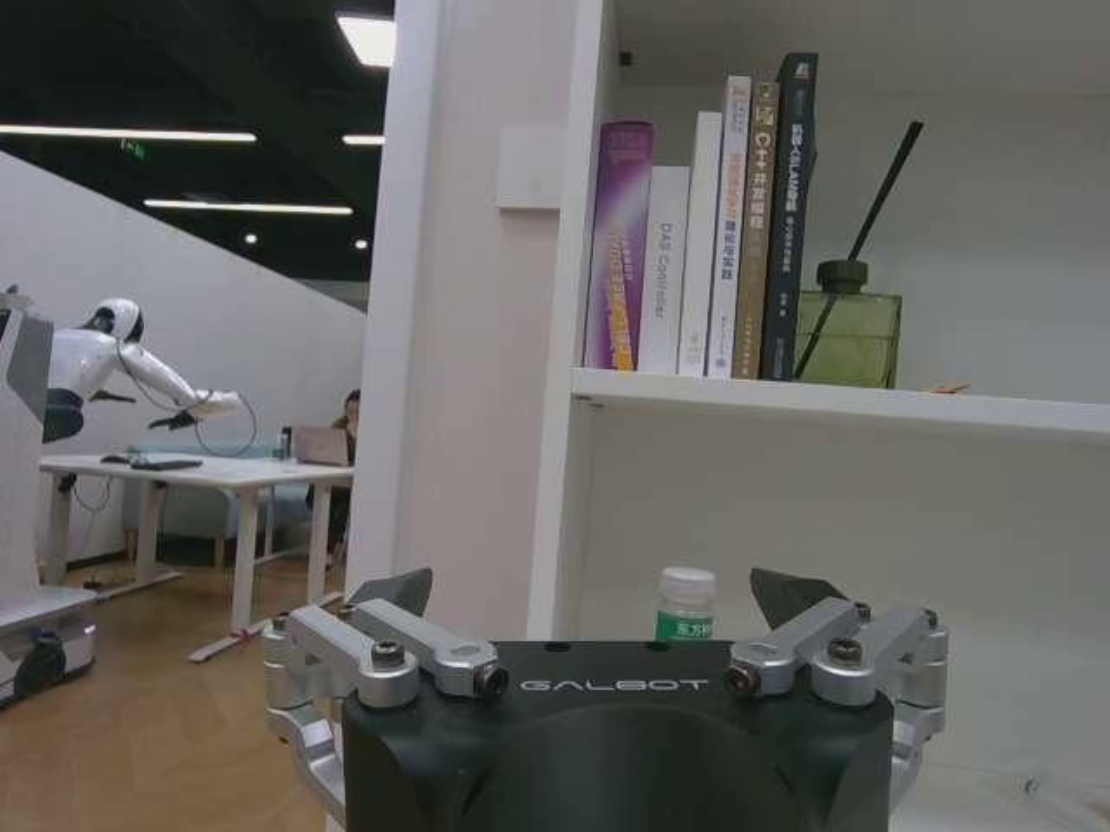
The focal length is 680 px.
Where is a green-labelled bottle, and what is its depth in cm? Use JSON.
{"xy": [685, 604], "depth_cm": 48.8}
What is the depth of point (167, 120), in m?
5.782
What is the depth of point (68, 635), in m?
2.360
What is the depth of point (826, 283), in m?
0.581
